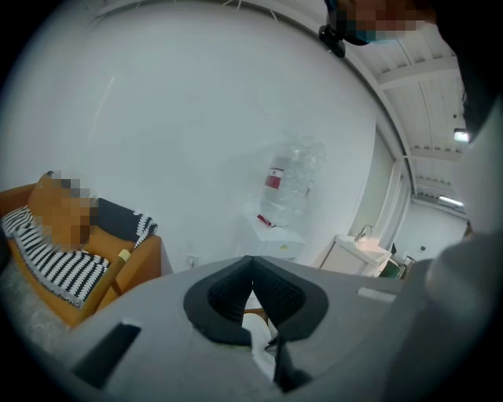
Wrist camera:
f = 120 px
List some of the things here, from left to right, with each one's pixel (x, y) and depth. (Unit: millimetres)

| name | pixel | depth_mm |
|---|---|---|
| white wall socket | [192, 260] | 766 |
| white rectangular object | [254, 237] | 564 |
| clear plastic water bottle | [289, 180] | 544 |

